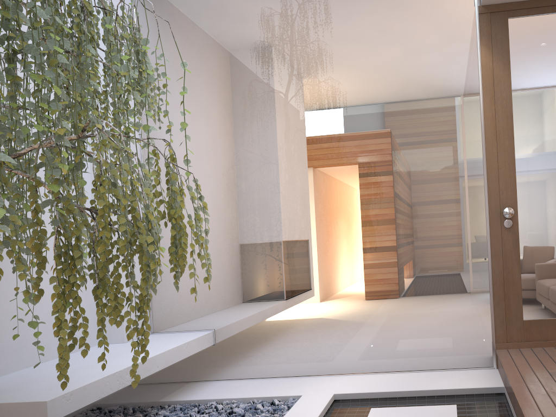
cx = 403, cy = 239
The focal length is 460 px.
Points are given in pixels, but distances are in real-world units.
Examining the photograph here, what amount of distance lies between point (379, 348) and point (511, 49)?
2.34m

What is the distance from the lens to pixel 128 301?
4.59 ft

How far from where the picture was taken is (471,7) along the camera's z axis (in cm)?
327

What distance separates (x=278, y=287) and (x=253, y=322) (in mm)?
324

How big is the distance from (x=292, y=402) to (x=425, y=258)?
4.29 feet

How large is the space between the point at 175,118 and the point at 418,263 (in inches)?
85.2

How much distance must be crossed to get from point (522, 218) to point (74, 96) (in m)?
2.63

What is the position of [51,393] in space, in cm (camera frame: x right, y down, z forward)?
(-164, 71, 212)

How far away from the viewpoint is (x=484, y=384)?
2957mm

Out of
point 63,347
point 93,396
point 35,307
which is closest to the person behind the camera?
point 63,347

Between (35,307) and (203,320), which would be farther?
(203,320)

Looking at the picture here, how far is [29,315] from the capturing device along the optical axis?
270cm

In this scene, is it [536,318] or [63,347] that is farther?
[536,318]

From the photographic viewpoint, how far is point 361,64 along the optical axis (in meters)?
3.34

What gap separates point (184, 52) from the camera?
11.3ft

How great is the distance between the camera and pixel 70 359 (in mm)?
2806

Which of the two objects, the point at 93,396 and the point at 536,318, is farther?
the point at 536,318

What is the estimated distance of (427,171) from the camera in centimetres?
331

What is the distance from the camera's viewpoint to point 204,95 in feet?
11.3

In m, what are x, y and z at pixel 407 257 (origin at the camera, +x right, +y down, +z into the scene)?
(0.01, 0.13, 3.33)

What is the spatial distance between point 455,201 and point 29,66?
2.43m

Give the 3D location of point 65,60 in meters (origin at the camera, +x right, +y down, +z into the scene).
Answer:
(-0.94, -0.49, 1.24)

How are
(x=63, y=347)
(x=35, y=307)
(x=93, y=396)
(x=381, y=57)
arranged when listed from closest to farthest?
(x=63, y=347) < (x=93, y=396) < (x=35, y=307) < (x=381, y=57)
